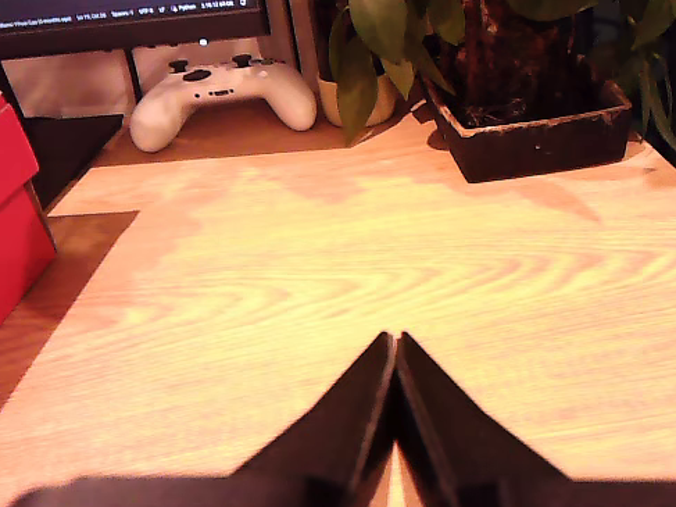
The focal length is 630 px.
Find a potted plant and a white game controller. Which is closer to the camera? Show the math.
Potted plant: pixel (464, 2), depth ≈ 43.5 cm
White game controller: pixel (164, 109), depth ≈ 54.0 cm
Depths: 43.5 < 54.0
Closer to the camera: potted plant
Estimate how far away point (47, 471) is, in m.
0.273
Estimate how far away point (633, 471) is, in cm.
24.6
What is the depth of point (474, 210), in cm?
41.5
